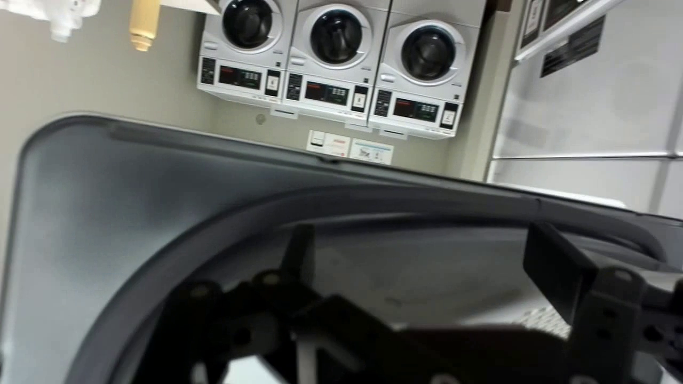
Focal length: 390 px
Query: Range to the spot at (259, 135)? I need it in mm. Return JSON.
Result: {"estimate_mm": 3450}
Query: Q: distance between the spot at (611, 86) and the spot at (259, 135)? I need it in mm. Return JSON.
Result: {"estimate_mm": 3062}
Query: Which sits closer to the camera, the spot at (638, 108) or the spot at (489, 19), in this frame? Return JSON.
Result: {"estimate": "spot at (638, 108)"}
